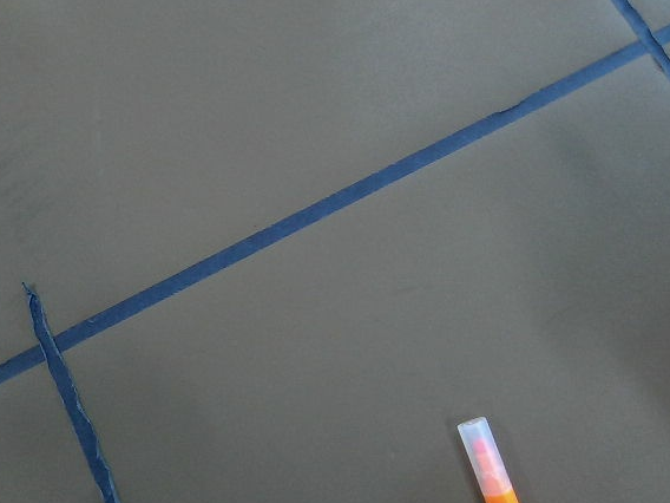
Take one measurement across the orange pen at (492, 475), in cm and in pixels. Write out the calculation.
Physical size ≈ 1.6 cm
Opposite edges: (477, 481), (506, 470)
Size in pixels = √((506 − 477)² + (481 − 470)²) = 31 px
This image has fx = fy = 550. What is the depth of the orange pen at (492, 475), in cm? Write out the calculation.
Distance = focal length × physical size ÷ size in pixels = 550 × 1.6 ÷ 31 = 28.4 cm
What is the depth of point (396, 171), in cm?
32.3
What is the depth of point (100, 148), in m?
0.329
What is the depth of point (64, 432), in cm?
29.7
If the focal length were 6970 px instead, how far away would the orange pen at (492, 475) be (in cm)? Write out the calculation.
Distance = focal length × physical size ÷ size in pixels = 6970 × 1.6 ÷ 31 = 359.7 cm
